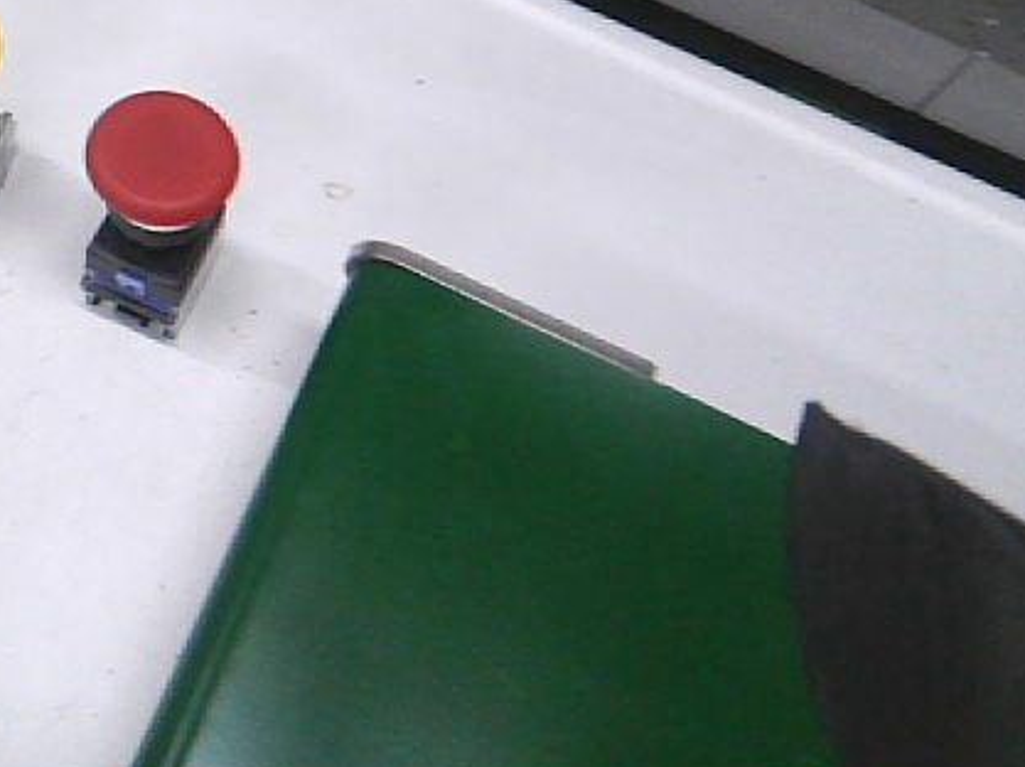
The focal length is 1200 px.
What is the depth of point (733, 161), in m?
0.425
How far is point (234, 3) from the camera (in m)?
0.413
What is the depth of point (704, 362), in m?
0.383
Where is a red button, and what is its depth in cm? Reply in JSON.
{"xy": [163, 161], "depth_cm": 29.4}
